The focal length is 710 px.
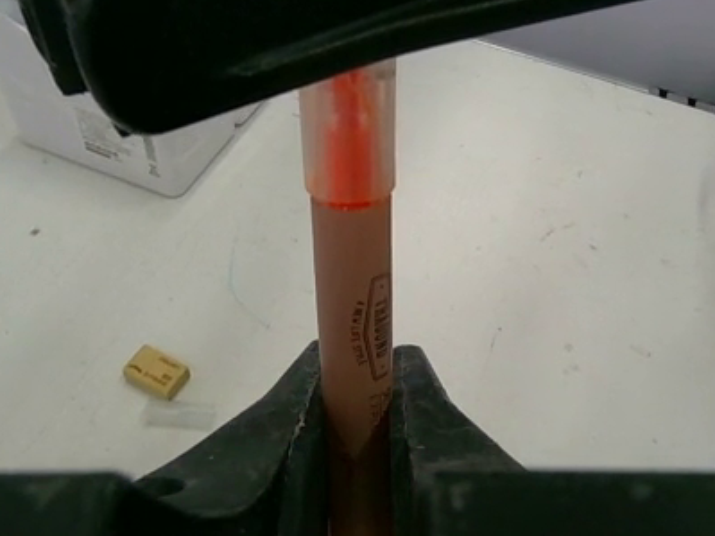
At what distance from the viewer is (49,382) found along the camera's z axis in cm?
42.6

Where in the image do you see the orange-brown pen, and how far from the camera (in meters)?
(353,284), 0.096 meters

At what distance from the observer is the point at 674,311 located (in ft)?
1.637

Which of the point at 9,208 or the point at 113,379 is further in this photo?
the point at 9,208

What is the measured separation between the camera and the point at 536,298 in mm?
497

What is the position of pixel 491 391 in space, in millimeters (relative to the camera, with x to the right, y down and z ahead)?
(86, 79, 445)

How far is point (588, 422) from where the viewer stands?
43.6 cm

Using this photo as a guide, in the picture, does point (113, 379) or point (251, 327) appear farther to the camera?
point (251, 327)

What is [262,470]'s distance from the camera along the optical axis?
3.23 inches

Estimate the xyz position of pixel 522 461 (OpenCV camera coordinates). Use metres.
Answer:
(0.099, 0.116, 0.415)

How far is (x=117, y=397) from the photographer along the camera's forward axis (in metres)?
0.423

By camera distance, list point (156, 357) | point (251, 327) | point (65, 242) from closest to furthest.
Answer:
point (156, 357), point (251, 327), point (65, 242)

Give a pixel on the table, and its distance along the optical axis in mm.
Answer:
(586, 257), 527 mm

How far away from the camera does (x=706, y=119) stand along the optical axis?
65.4 centimetres

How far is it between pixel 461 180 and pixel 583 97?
0.180 m

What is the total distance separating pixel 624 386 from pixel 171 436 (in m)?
0.288

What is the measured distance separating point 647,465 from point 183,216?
0.358 meters

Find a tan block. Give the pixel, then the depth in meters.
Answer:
[156, 370], 0.424 meters

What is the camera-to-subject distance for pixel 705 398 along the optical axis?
45.3 centimetres
